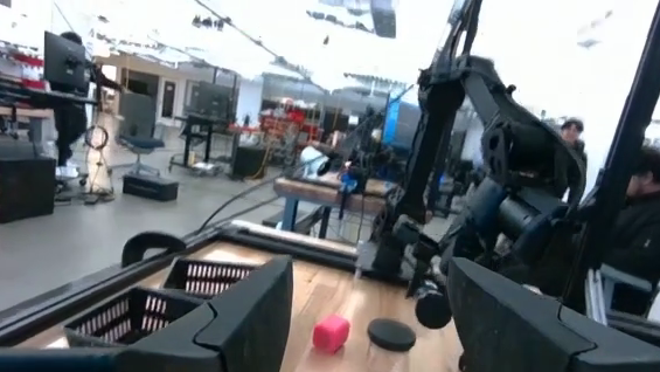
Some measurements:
- Current distance from fingertips to the pink block seen at <332, 328>? (in centimetres)
= 38.6
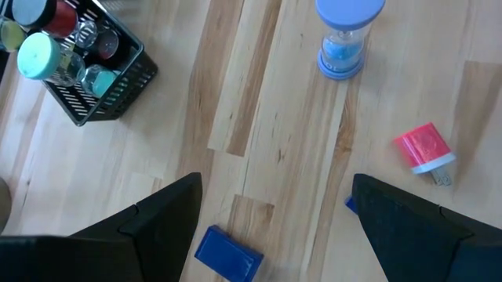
- Current distance from fingertips to the purple sand timer seen at <347, 16>? (in centimetres)
= 12.5
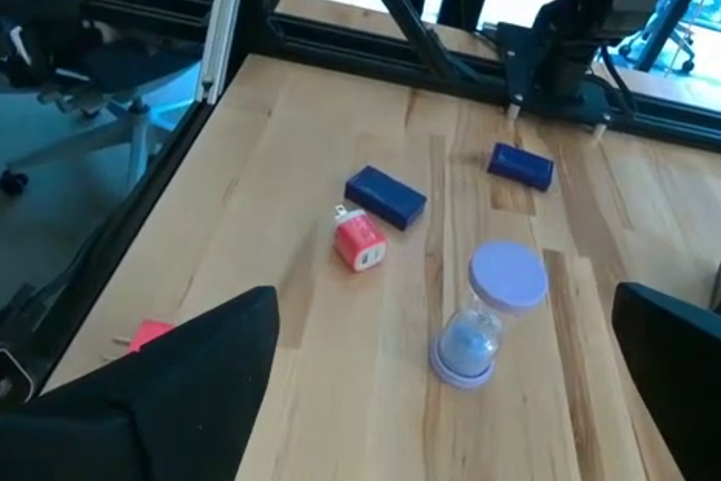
- Current distance from fingertips to the purple sand timer seen at <507, 273>? (in centimetres)
= 17.1
